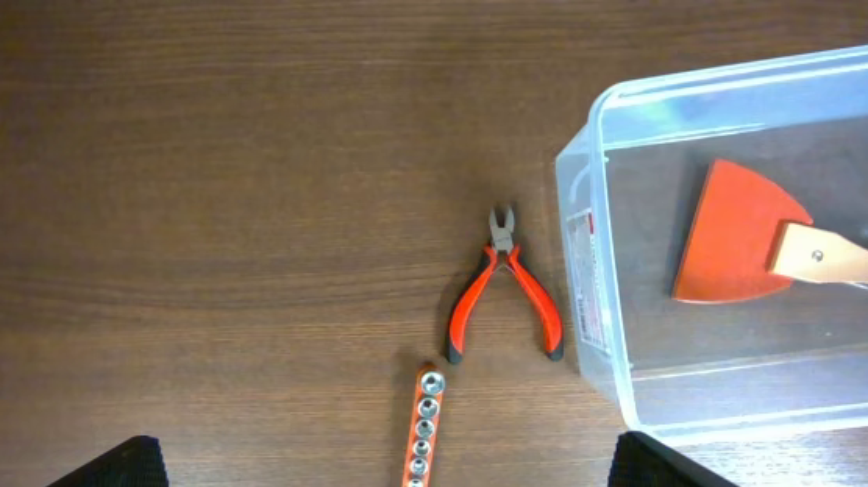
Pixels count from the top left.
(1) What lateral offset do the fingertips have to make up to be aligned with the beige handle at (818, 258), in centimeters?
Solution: right: 28.4
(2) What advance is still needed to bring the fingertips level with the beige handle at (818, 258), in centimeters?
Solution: 23.7
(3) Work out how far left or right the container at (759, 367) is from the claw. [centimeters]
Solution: right: 25.7
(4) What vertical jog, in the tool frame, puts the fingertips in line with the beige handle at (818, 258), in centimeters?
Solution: down: 6.1
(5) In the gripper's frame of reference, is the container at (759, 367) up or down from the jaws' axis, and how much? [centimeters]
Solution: down: 13.7
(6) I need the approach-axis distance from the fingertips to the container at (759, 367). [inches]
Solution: 8.6
